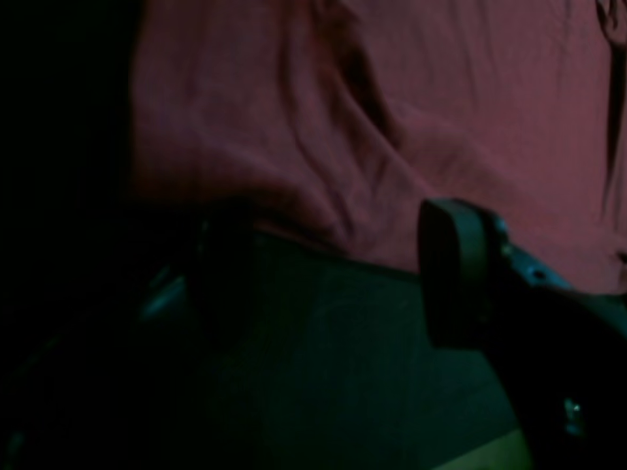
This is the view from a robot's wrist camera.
### What's the 3D distance the point at (192, 168) to the point at (473, 82) in inches? Round it. Answer in JSON.
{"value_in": 7}

### The point at (473, 82) vs the point at (250, 80), which is nearer the lens? Answer in JSON.
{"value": "point at (250, 80)"}

### the point at (192, 168) vs the point at (424, 36), which is further away
Answer in JSON.
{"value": "point at (424, 36)"}

### Distance of the point at (450, 59) from the lens in inches? Round it. Answer in JSON.
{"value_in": 8}

### How far into the scene is the point at (423, 125), counting from the camera in inches? Round it. Answer in JSON.
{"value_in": 7}

### how far the point at (250, 80) from the point at (424, 36)
I need it in inches. Round it. Answer in JSON.
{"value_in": 4}

### I'd like the distance from the camera to the point at (445, 42). I need it in inches. Round it. Answer in JSON.
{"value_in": 8}

